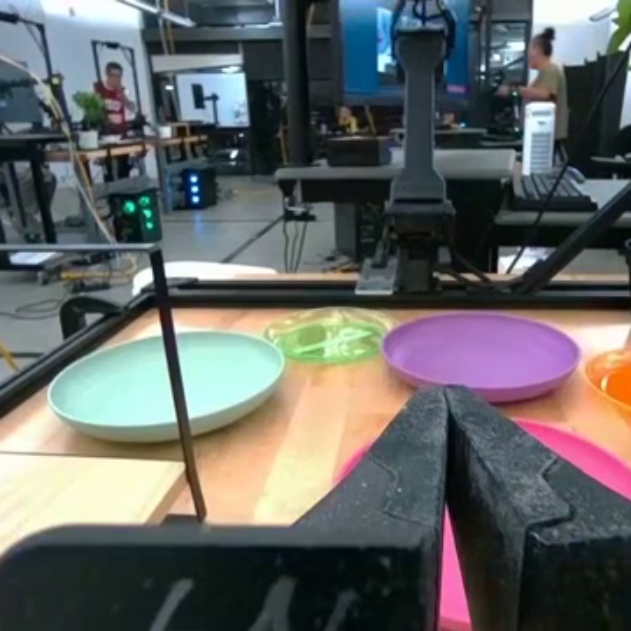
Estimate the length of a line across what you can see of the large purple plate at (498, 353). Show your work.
Actual size ≈ 19.2 cm
Edges: (387, 336), (569, 373)
Size in the image = √((569 - 387)² + (373 - 336)²) = 186 px
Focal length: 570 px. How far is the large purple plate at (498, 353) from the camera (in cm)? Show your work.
Depth = focal length × actual size / size in the image = 570 × 19.2 / 186 = 58.8 cm
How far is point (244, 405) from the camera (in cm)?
45.8
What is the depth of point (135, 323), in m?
0.720
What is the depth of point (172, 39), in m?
5.121
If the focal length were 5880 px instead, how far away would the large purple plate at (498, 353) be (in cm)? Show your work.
Depth = focal length × actual size / size in the image = 5880 × 19.2 / 186 = 607.0 cm
